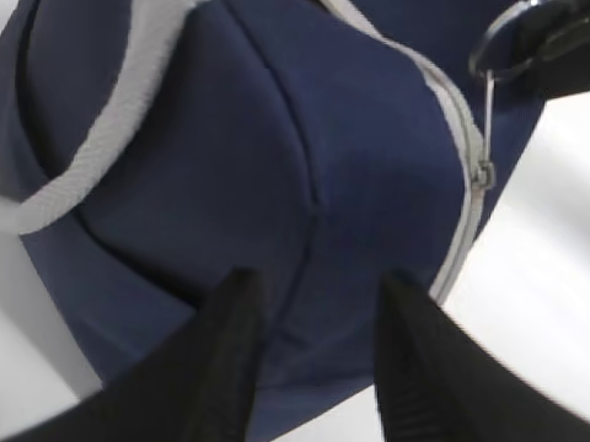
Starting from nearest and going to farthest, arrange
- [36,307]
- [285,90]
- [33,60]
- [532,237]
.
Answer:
1. [285,90]
2. [33,60]
3. [36,307]
4. [532,237]

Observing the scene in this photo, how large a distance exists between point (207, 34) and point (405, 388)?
0.271ft

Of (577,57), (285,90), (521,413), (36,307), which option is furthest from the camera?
(36,307)

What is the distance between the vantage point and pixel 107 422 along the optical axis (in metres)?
0.07

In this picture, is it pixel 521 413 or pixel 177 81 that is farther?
pixel 177 81

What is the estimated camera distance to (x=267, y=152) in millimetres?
132

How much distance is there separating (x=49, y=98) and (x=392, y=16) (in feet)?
0.39

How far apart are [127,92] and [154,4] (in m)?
0.02

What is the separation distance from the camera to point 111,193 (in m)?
0.19

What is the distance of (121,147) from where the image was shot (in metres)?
0.16

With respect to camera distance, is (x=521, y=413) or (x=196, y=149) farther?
(x=196, y=149)

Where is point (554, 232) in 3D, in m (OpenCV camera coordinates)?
(0.197, 0.009, 0.456)

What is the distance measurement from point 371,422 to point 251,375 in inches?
9.17

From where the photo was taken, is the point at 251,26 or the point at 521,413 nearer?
the point at 521,413

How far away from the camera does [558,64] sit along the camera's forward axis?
6.49 inches

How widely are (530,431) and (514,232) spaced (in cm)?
39.7

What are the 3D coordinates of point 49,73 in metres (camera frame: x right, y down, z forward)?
(-0.083, -0.050, 0.205)

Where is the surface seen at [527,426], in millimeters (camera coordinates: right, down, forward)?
(26, 23, 69)

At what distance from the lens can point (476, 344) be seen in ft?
0.30

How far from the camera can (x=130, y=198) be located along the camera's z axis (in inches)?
7.10

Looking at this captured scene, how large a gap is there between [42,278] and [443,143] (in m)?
0.21

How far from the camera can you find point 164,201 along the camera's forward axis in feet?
0.56

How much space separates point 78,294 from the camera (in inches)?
9.84
